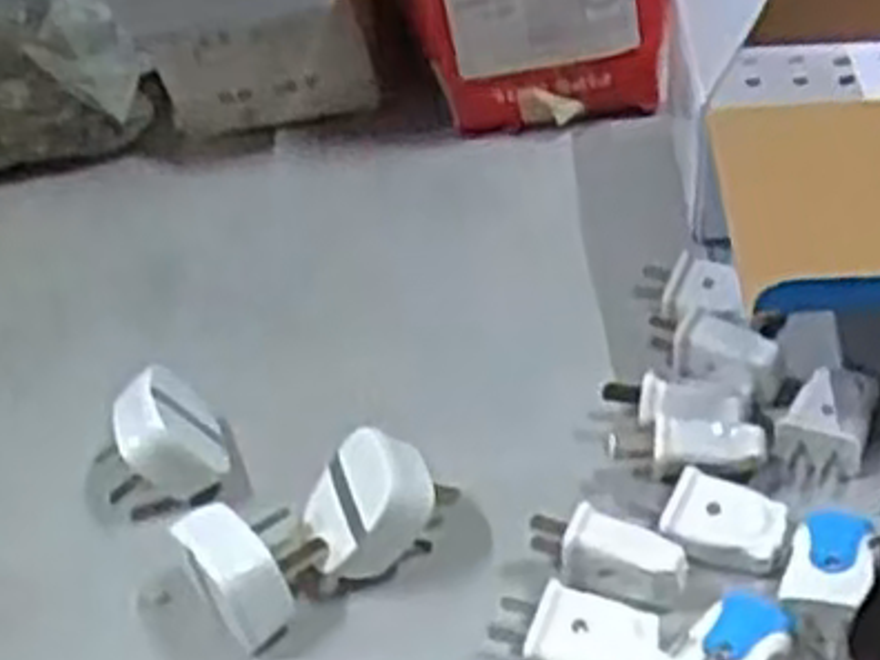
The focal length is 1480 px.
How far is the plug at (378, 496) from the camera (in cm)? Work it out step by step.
Opposite edges: (367, 425), (367, 582)
Real size ≈ 5.6 cm
Apparent size = 582 - 425 = 157 px
Depth = focal length * real size / apparent size = 1480 * 5.6 / 157 = 52.8 cm
